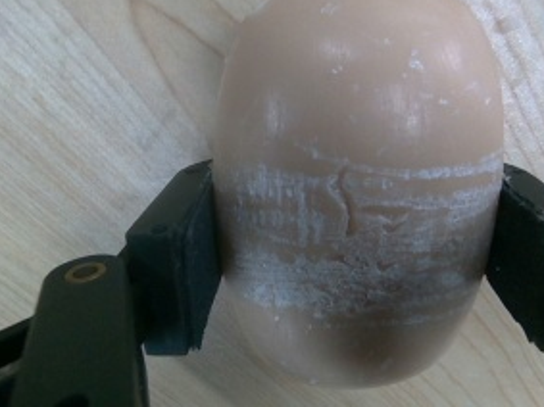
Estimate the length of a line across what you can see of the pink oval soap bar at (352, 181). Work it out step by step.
Physical size: about 4.9 cm
Edges: (214, 181), (500, 181)
Size in pixels = 500 - 214 = 286 px
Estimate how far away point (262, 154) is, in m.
0.063
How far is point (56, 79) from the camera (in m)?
0.094
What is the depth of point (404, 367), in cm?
7.8
